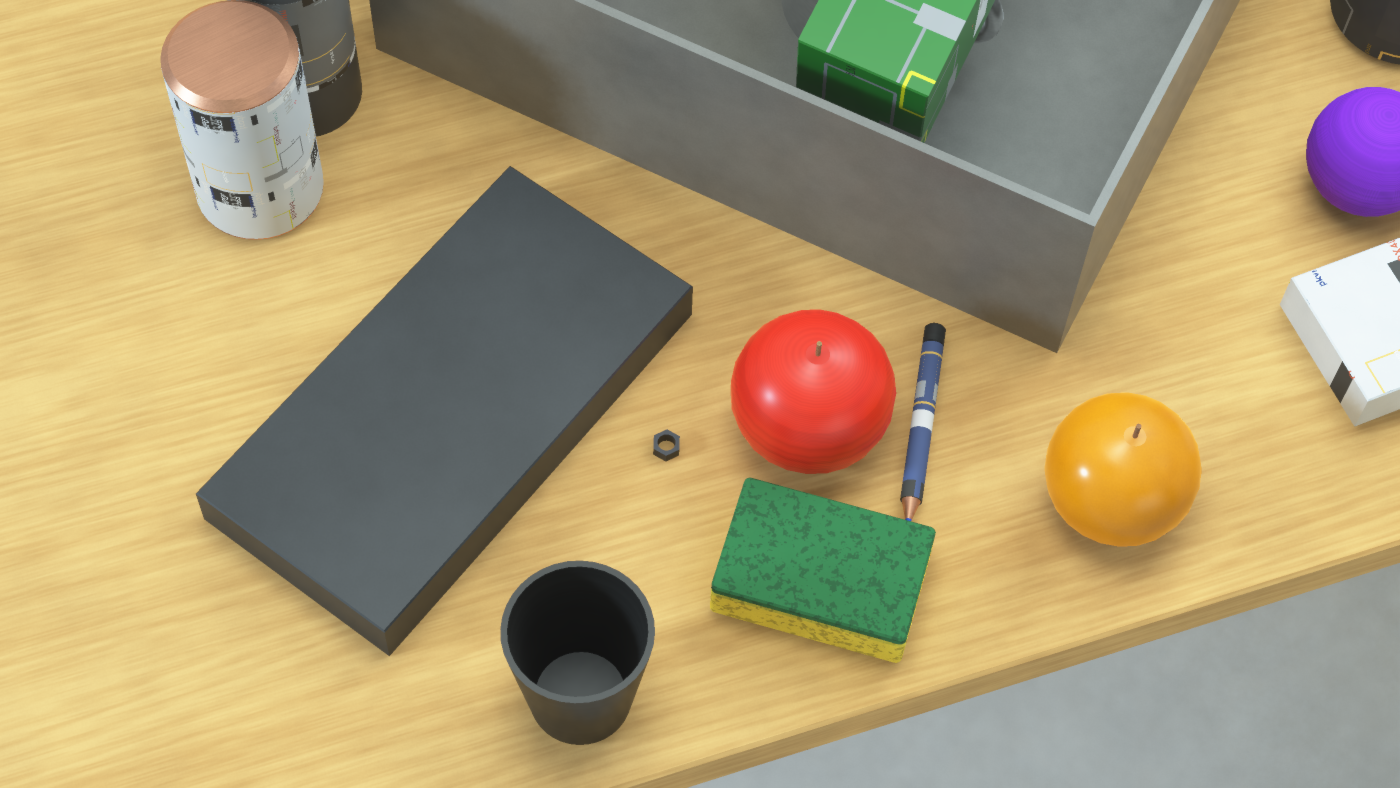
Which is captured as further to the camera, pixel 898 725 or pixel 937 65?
pixel 898 725

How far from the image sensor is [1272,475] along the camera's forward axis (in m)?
1.268

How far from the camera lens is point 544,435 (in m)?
1.236

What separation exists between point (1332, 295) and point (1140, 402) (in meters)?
0.141

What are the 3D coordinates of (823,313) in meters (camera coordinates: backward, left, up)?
(-1.232, -0.059, 0.039)

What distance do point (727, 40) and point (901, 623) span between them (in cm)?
36.2

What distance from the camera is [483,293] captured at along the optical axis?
1273mm

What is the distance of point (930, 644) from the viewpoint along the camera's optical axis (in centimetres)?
122.0

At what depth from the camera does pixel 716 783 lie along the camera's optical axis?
1.884 meters

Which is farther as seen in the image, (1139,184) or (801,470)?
(1139,184)

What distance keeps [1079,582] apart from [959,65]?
0.264 m

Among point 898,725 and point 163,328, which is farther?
point 898,725

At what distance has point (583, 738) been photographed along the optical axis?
3.872 feet

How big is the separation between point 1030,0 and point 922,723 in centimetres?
68.7

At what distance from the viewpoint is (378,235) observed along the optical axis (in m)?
1.322

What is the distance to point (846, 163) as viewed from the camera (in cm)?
125.0

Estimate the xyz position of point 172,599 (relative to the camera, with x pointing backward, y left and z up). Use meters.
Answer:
(-1.222, 0.252, -0.098)
